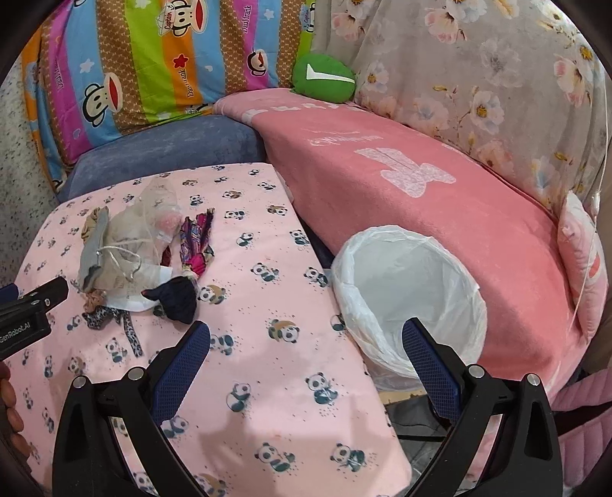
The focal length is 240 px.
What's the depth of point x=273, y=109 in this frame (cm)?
79.4 centimetres or so.

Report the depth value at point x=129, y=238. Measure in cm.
The depth is 24.2 centimetres.

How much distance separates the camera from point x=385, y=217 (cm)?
Roughly 46.0 centimetres from the viewpoint.

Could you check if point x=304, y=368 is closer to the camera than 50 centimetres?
Yes.

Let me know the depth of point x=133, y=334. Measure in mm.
Roughly 218 millimetres.

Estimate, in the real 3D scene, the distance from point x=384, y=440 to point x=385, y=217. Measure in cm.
Best guess: 39.6 centimetres.

